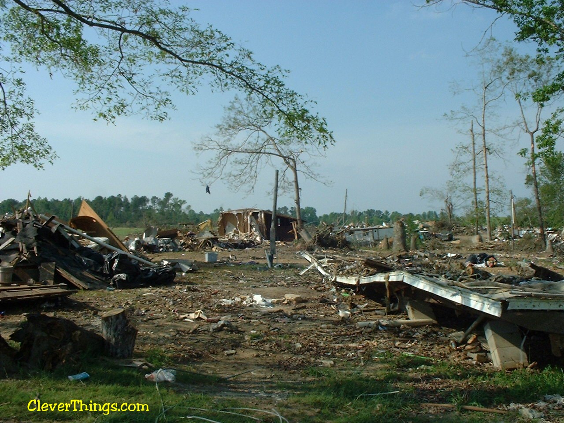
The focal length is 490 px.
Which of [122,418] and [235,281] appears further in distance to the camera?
[235,281]

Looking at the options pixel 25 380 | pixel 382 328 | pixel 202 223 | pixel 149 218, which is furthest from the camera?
pixel 149 218

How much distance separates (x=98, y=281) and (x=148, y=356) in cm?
648

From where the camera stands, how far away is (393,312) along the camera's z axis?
9.34 m

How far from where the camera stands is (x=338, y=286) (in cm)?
1186

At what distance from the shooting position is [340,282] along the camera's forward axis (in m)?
11.5

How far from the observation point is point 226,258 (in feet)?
70.3

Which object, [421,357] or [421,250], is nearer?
[421,357]

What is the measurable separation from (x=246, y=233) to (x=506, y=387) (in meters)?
30.2

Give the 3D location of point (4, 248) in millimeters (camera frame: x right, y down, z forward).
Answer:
(-6599, 886, 11680)

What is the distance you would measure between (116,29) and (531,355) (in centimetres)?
879

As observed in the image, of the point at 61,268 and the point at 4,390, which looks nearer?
the point at 4,390

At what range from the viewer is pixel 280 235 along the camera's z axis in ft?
126

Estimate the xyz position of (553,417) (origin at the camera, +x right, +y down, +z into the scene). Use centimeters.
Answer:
(251, 191, 454)

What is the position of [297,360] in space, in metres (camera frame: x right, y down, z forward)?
(0.20, 1.90, 6.27)

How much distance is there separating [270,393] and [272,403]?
1.06 feet

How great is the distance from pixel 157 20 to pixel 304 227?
76.1 ft

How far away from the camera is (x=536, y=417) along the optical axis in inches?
178

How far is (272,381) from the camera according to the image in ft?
17.9

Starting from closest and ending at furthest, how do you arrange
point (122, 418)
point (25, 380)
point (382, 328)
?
1. point (122, 418)
2. point (25, 380)
3. point (382, 328)

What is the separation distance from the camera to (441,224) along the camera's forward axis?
42.9 metres

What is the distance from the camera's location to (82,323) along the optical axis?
786 cm

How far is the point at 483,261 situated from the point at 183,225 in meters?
24.5
